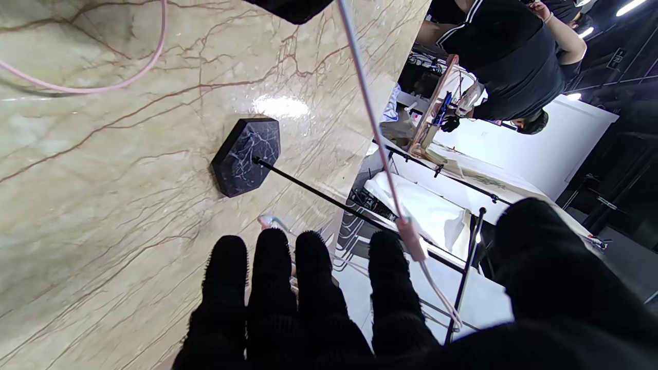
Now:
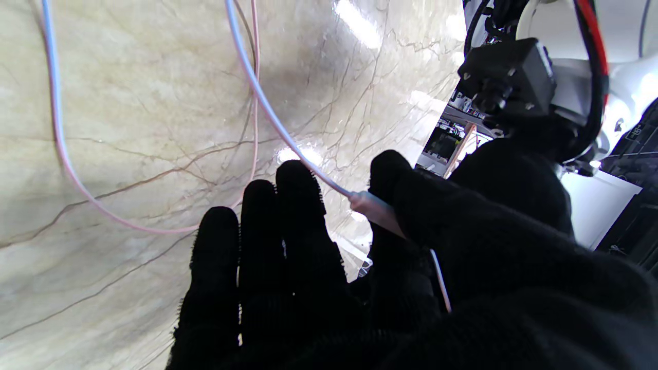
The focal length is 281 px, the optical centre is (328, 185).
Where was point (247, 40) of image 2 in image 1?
out of view
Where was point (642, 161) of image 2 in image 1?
[621, 89]
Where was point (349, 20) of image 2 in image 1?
out of view
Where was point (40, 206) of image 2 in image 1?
out of view
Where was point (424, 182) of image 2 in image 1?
on the gripper
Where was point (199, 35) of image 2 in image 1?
out of view
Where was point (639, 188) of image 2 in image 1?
[616, 116]
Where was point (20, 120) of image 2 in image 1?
out of view
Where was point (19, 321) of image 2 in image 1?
out of view
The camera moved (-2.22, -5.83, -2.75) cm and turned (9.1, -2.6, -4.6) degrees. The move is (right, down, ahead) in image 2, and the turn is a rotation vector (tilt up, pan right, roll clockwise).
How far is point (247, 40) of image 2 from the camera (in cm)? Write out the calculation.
Match in image 1: out of view, so can't triangulate
Depth by eye ≈ 17.3 cm
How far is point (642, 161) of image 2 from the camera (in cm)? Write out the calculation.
Match in image 1: (621, 89)
Lens distortion: too large to triangulate
Depth by eye ≈ 296.9 cm
